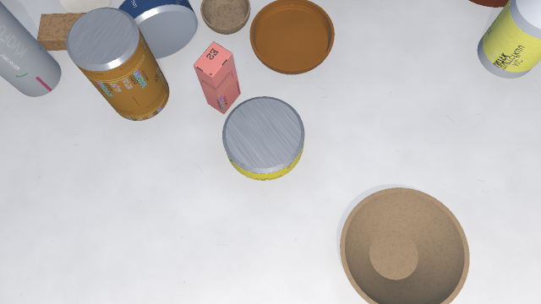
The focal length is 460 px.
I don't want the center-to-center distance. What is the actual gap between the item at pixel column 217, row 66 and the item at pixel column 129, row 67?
0.044 meters
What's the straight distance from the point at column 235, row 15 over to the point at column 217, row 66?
0.145 meters
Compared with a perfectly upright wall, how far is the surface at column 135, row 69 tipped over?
0°
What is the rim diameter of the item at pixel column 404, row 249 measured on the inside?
0.107 meters
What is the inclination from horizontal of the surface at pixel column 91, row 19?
0°
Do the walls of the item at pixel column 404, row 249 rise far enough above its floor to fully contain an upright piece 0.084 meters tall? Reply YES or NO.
NO
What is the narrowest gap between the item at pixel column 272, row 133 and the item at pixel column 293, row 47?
0.041 meters
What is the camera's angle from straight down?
19°
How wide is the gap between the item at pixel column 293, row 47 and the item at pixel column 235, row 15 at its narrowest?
0.006 meters
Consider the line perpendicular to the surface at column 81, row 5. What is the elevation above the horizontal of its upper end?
0°
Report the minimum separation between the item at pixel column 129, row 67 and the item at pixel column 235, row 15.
0.076 meters
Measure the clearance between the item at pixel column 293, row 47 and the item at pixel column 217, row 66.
0.041 meters
